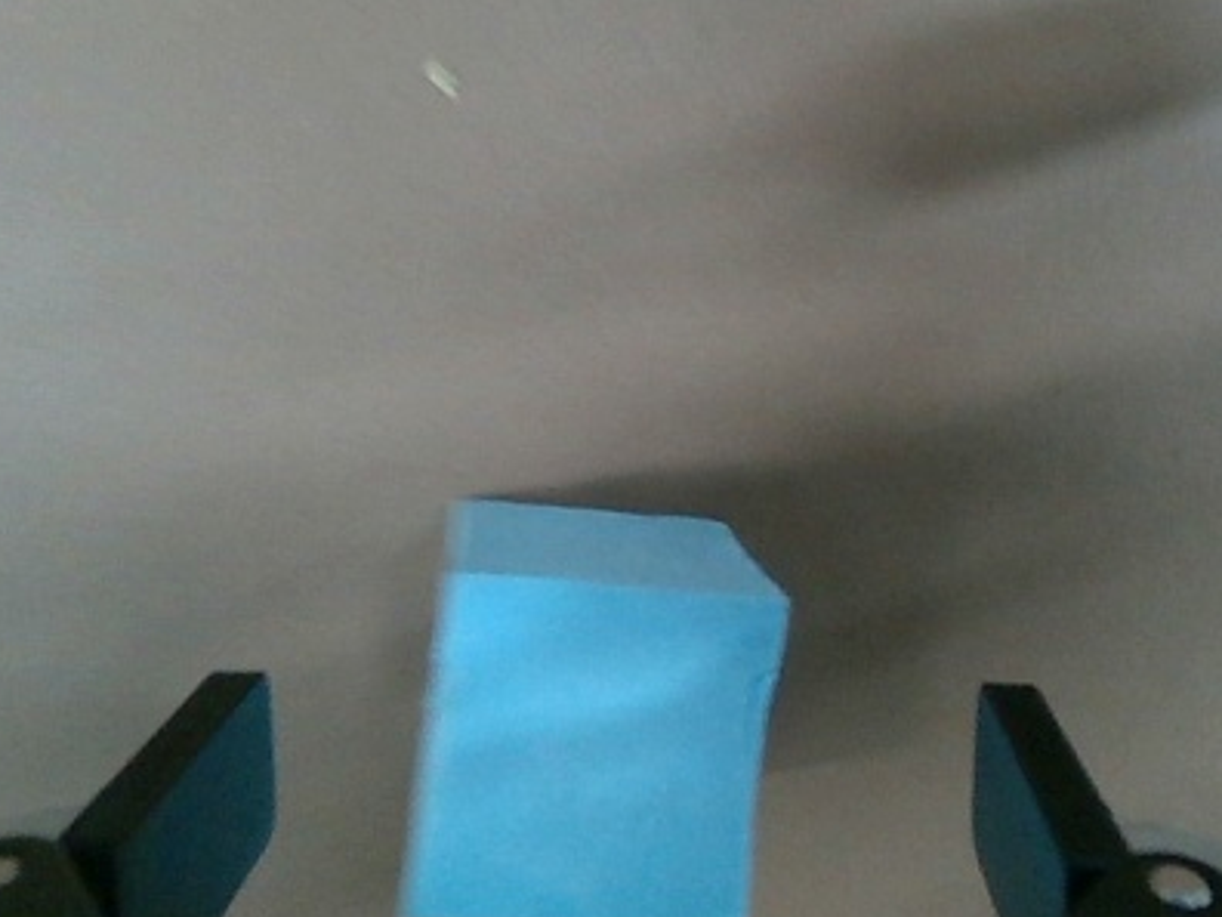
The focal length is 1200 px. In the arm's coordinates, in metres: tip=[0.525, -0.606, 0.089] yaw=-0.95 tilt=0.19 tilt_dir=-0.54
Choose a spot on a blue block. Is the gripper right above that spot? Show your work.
Blue block: at (594, 714)
Going straight down, the gripper lands at: (610, 699)
Offset right in the image: about -0.002 m
Offset up in the image: about -0.003 m
Image right, in the arm's axes = (cos(yaw), sin(yaw)) = (cos(-0.95), sin(-0.95)) = (0.582, -0.813)
Image up, in the arm's axes = (-sin(yaw), cos(yaw)) = (0.813, 0.582)
Move = offset right * image right + offset up * image up = -0.002 * (0.582, -0.813) + (-0.003) * (0.813, 0.582) = (-0.004, 0.000) m
Target = tip + move = (0.525, -0.606) + (-0.004, 0.000) = (0.521, -0.606) m
Length of the move = sqrt((-0.004)^2 + 0.000^2) = 0.004 m
Lined up (within 0.02 m)? 0.004 < 0.02, so yes
